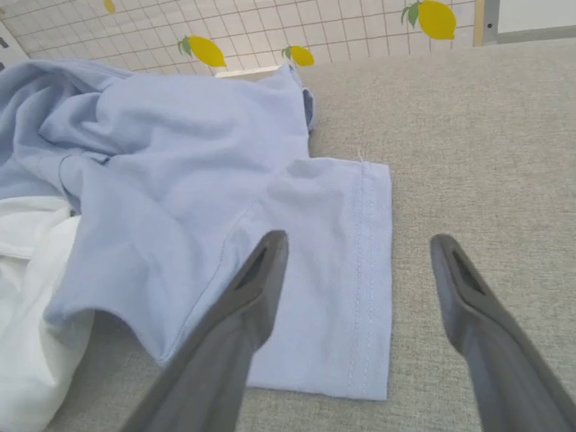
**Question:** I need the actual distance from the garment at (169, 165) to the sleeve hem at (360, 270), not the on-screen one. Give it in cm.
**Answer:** 15.2cm.

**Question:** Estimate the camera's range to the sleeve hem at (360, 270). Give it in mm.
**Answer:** 193mm.

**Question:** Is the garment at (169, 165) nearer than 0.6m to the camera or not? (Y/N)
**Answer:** Y.

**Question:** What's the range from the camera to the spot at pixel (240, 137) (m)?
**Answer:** 0.256m.

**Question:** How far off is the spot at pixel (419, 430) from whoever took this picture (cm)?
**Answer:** 14.6cm.

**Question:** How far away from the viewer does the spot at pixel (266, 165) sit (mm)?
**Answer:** 251mm.

